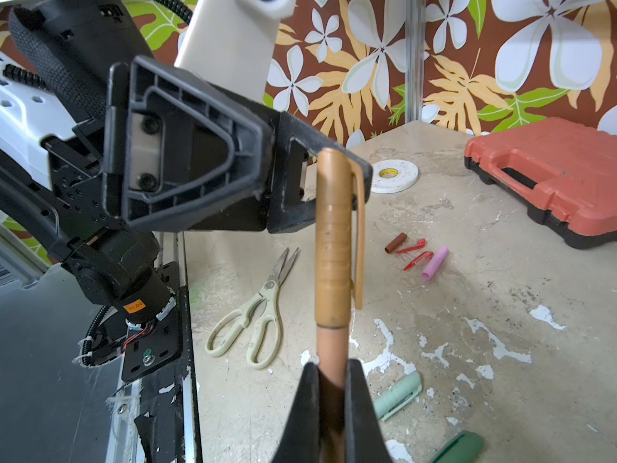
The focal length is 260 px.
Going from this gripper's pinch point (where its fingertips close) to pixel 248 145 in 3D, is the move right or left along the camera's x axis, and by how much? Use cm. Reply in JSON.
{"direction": "left", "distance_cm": 2.3}

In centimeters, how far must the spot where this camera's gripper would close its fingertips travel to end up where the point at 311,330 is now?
25.0

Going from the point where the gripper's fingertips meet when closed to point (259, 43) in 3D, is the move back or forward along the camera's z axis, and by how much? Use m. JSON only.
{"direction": "forward", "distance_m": 0.052}

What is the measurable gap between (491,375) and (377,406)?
4.61 inches

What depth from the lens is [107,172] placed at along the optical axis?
4.83 inches

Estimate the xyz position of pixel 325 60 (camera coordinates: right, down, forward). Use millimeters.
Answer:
(44, -397, 641)

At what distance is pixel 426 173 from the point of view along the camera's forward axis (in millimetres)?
538

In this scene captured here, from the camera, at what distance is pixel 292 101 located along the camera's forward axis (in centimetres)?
65.4

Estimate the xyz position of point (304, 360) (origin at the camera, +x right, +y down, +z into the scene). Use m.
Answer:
(-0.003, 0.142, 0.308)

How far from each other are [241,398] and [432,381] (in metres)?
0.206

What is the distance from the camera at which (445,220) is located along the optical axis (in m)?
0.420

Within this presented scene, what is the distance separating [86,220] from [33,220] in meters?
0.041

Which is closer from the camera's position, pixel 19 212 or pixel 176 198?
pixel 176 198

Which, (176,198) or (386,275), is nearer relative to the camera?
(176,198)

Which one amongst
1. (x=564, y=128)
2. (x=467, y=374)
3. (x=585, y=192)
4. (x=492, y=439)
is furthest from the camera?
(x=564, y=128)

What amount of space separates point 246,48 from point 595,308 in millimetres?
405

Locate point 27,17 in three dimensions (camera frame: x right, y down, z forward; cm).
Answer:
(-15.2, -10.9, 15.2)

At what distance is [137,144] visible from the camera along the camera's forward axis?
11.0 centimetres

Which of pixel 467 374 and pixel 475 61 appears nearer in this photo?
pixel 467 374

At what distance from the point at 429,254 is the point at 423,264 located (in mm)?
17

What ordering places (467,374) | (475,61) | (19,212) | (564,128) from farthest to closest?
(475,61)
(564,128)
(19,212)
(467,374)

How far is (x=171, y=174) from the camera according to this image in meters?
0.113

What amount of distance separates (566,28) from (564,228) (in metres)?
0.355

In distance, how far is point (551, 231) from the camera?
0.351 metres

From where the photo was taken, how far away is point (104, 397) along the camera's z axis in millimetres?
338

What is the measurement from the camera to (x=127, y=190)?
110 millimetres

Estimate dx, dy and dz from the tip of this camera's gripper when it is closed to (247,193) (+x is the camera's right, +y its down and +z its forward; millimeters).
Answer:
(-24, -61, -12)
